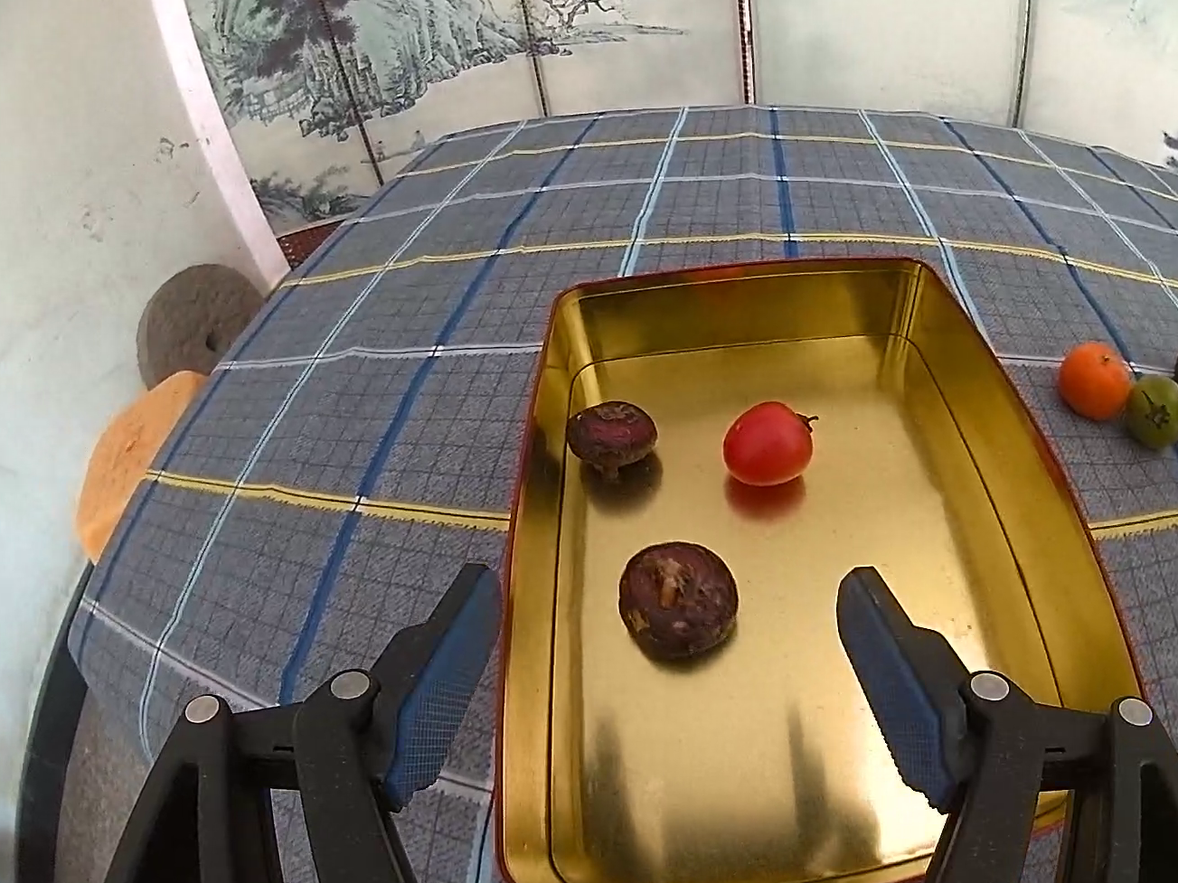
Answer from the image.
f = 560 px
Operator: If someone behind the camera can't find the orange fruit at [1094, 380], should I say check to the left or right of the red fruit at [767, 446]? Return JSON.
Robot: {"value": "right"}
Operator: To shift a digital zoom from framing the dark brown wrinkled fruit at [676, 588] to framing the orange fruit at [1094, 380], which horizontal direction must the view pan in the image, right or left? Return JSON.
Robot: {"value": "right"}
Operator: If the photo were read like a map with north at the top, which of the dark brown wrinkled fruit at [676, 588] or the red fruit at [767, 446] would be further north? Return JSON.
Robot: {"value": "the red fruit"}
